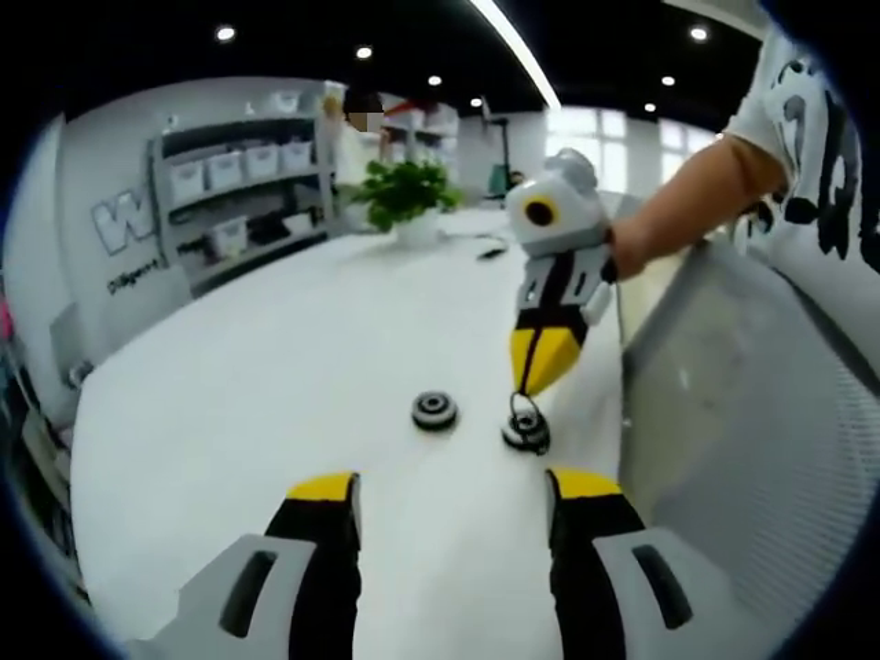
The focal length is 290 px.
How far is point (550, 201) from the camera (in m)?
0.19
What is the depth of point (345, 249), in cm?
103.5
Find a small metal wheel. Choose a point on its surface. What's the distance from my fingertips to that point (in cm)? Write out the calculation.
Where the fingertips would meet: at (456, 474), depth ≈ 11.6 cm
Small metal wheel: at (435, 411), depth ≈ 25.9 cm
Forward = object depth − fingertip depth = 25.9 − 11.6 = 14.3 cm
Right of the fingertips ≈ -1.5 cm
Down from the fingertips ≈ 0.8 cm
Total distance = √(forward² + right² + down²) = √(14.3² + (-1.5)² + 0.8²) = 14.4 cm
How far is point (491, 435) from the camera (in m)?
0.25
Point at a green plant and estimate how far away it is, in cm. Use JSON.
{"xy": [399, 191], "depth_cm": 78.6}
